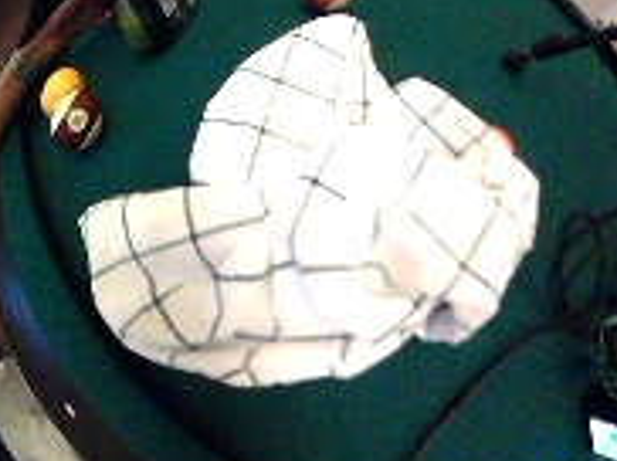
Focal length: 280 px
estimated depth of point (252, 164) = 20.2 cm
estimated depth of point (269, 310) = 18.2 cm
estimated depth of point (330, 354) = 18.0 cm
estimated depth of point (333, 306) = 18.0 cm
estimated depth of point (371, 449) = 18.8 cm
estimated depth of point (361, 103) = 20.6 cm
